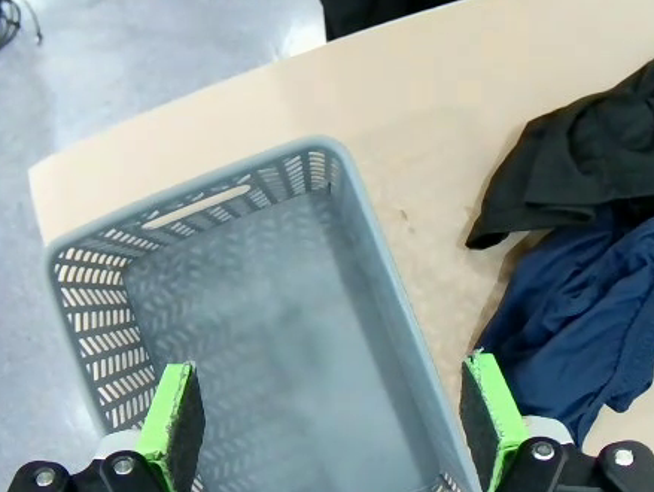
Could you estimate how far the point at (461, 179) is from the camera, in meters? 0.456 m.
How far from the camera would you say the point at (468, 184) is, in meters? 0.456 m.
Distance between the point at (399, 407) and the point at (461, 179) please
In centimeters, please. 20.3 cm.
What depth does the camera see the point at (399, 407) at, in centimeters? 44.3 cm.
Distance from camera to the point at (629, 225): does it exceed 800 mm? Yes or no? No.
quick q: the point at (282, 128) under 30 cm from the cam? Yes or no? No.
